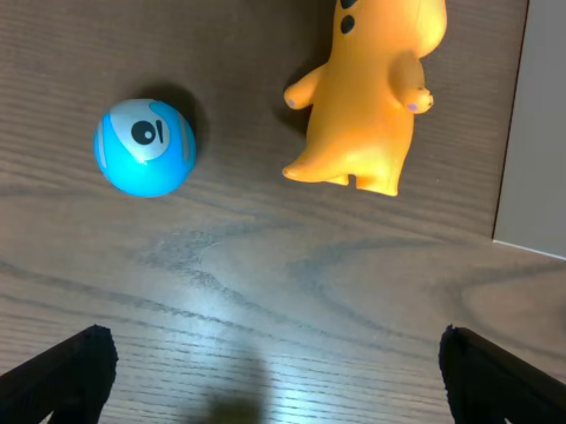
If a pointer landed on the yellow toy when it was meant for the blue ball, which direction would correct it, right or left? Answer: left
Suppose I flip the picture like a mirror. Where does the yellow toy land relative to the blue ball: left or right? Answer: left
